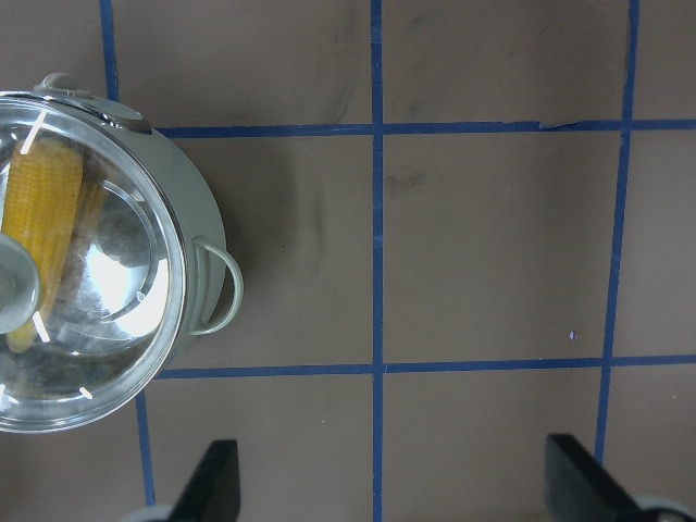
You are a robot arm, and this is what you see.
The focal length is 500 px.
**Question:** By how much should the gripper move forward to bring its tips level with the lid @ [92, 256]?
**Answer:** 0.276 meters from the fingertips.

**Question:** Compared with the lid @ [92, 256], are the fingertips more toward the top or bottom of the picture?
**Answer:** The fingertips are nearer the bottom of the picture than the lid @ [92, 256].

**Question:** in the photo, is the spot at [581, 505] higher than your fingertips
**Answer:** No.

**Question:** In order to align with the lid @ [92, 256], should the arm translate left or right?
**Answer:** I'm going with left.

